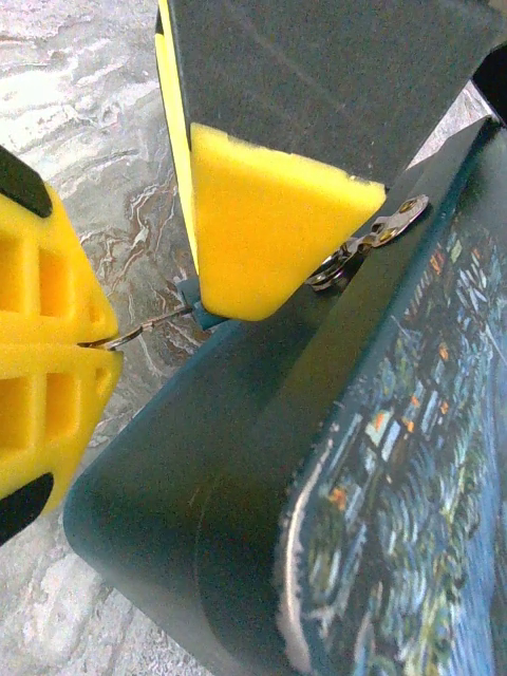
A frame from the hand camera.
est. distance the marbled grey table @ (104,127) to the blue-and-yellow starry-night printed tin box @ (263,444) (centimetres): 15.4
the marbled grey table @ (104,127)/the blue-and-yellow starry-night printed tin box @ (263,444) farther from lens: marbled grey table
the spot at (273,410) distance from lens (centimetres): 6.5
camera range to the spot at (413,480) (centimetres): 6.5
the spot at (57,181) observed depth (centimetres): 14.3
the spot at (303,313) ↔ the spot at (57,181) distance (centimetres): 10.6
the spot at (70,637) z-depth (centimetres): 10.7
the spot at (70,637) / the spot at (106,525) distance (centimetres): 5.5
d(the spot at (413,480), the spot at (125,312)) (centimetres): 10.9
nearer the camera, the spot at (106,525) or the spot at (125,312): spot at (106,525)
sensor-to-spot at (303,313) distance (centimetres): 9.4
